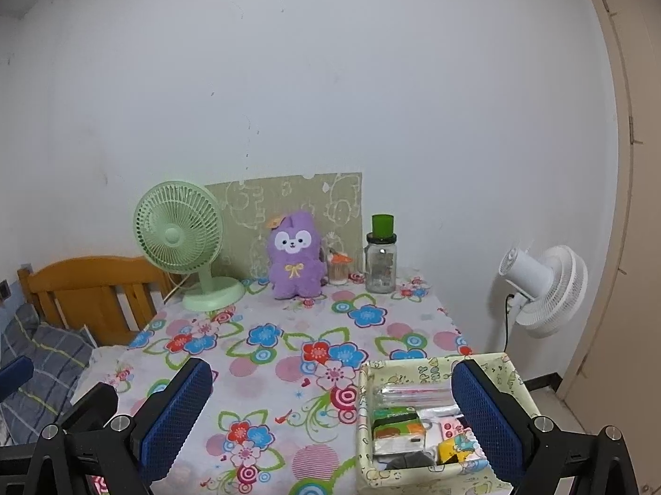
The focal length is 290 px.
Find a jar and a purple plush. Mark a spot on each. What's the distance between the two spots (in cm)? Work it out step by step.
Jar: at (381, 263), depth ≈ 67.9 cm
Purple plush: at (295, 255), depth ≈ 69.3 cm
Gap across the image ≈ 20.5 cm
Depth gap = 69.3 − 67.9 = 1.4 cm
Straight-line distance = √(gap across the image² + depth gap²) = √(20.5² + 1.4²) = 20.5 cm
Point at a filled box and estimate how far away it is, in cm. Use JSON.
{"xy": [428, 488], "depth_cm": 20.8}
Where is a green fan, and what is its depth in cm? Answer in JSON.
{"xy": [179, 239], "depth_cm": 54.5}
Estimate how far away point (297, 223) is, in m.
0.740
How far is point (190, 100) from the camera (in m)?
0.617
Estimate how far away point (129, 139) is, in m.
0.638
